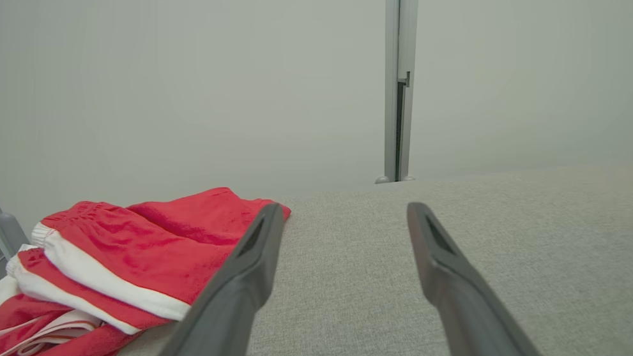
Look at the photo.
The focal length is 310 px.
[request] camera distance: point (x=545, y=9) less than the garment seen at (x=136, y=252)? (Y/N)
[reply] N
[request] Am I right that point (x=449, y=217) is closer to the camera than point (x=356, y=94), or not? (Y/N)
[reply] Y
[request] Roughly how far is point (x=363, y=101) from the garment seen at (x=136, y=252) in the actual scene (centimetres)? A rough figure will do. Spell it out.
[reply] Fifty-nine centimetres
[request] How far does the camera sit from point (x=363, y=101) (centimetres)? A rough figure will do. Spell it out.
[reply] Seventy-four centimetres
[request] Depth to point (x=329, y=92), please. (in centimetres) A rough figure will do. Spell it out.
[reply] Seventy-three centimetres
